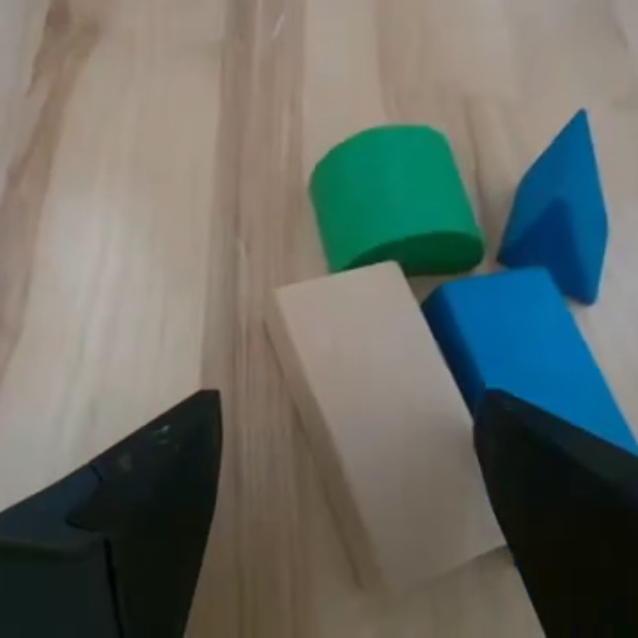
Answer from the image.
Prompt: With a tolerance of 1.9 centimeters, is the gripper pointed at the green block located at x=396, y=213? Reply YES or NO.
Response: NO.

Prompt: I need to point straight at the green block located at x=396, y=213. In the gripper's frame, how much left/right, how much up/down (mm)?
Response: right by 13 / up by 35

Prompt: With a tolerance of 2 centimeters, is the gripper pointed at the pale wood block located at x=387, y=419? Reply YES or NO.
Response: YES.

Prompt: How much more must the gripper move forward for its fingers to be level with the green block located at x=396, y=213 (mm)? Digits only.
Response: 30

